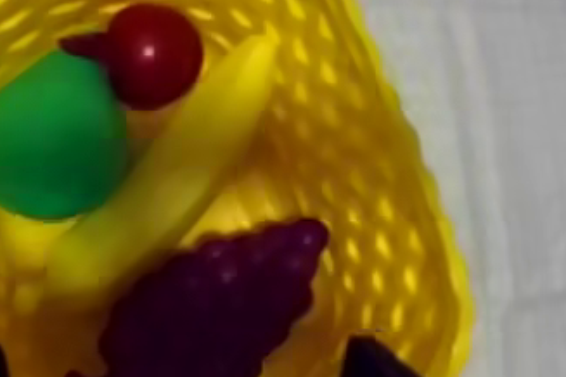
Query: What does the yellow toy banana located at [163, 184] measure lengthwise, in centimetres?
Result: 13.4 centimetres.
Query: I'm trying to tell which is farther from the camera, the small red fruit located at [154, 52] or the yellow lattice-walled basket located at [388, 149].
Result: The small red fruit.
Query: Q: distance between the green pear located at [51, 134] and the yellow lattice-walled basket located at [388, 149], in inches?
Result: 5.0 inches.
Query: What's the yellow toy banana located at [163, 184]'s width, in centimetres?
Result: 3.6 centimetres.
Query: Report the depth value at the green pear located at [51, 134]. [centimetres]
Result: 25.6 centimetres.
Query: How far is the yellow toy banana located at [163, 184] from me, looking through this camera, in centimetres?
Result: 28.3 centimetres.
